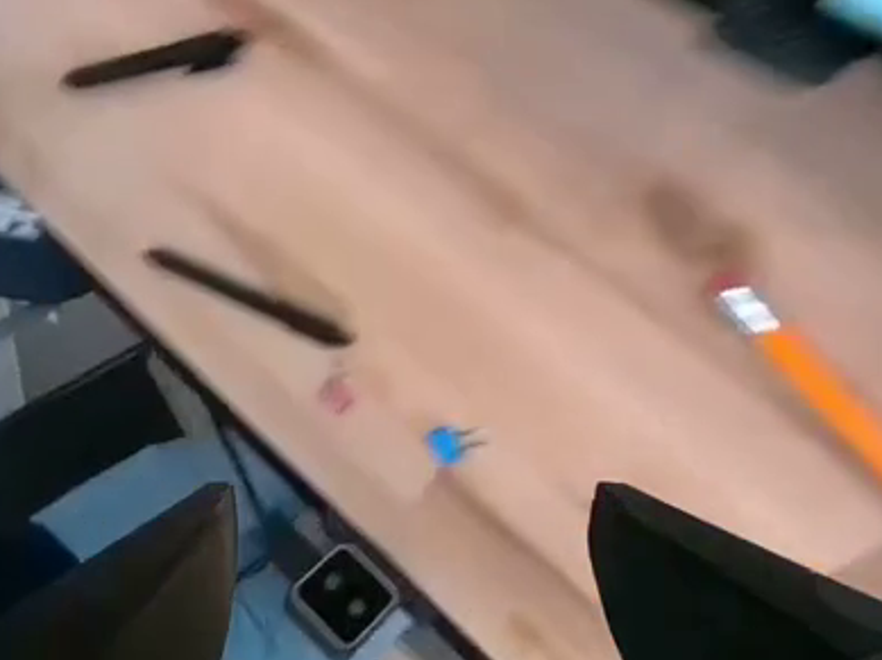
Q: Tell me the sideways distance I'd have to cover to line up with the black pen seen at column 295, row 316.
A. 3.6 centimeters left
B. 3.6 centimeters right
A: A
Q: Right or left: which way to slide the gripper toward the orange pencil seen at column 794, row 359?
A. right
B. left
A: A
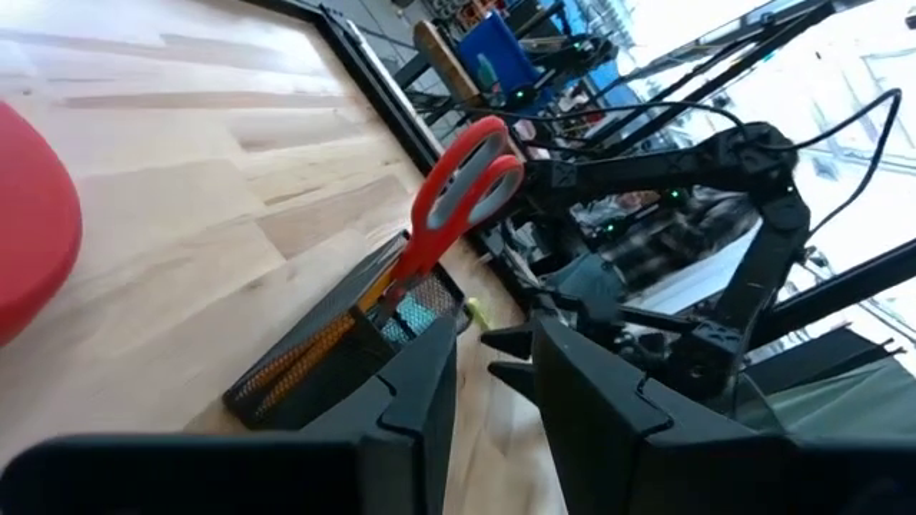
Q: Tell me the sideways distance I'd have to cover to line up with the organizer seen at column 335, row 349.
A. 7.6 centimeters left
B. 7.6 centimeters right
A: A
Q: Right or left: which way to slide the gripper toward the scissors seen at column 452, row 206?
A. left
B. right
A: A
